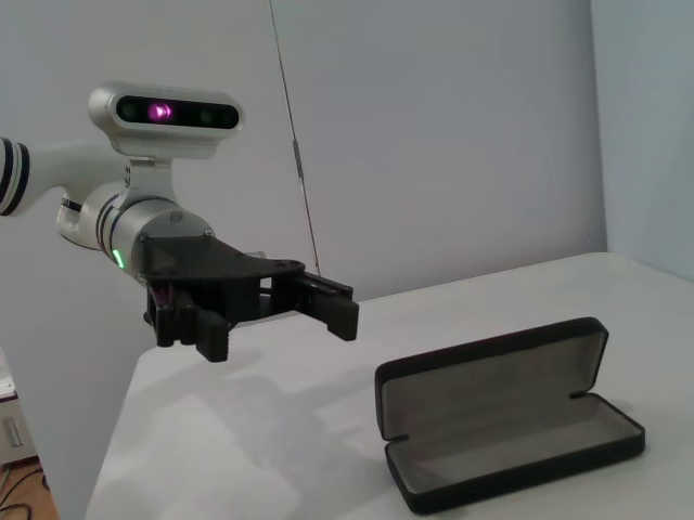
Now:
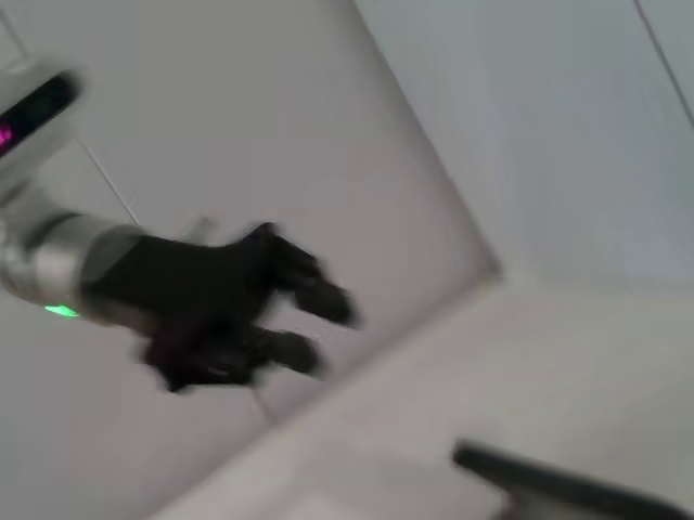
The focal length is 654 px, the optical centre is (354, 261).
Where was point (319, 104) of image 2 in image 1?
out of view
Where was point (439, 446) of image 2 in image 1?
hidden
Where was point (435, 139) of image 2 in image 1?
[599, 50]
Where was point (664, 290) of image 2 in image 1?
out of view
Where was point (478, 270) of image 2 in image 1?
[582, 206]
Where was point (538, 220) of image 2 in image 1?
[677, 170]
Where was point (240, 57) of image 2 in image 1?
out of view
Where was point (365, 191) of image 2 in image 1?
[504, 80]
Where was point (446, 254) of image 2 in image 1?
[557, 177]
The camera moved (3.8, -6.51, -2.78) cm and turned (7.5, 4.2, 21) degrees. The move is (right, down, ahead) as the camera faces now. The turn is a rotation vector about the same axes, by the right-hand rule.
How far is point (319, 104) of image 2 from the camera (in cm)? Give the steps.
In image 1: out of view, so can't triangulate
Depth by eye ≈ 86.9 cm
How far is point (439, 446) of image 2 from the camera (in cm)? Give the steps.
In image 1: hidden, so can't triangulate
Depth by eye ≈ 65.0 cm
